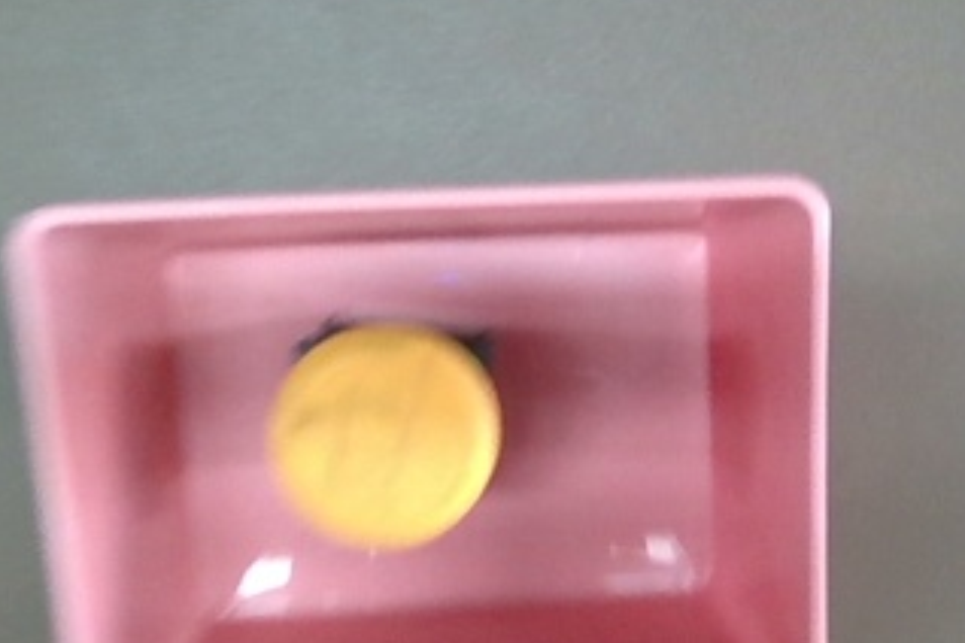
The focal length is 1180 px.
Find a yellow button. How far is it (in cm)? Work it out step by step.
Pixel: (383, 438)
Edges: (268, 436), (499, 436)
Apparent size = 499 - 268 = 231 px
Actual size: about 4.0 cm
Distance from the camera = focal length * actual size / apparent size = 1180 * 4.0 / 231 = 20.4 cm
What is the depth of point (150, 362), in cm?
25.8
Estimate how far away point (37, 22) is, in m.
0.265
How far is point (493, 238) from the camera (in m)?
0.278
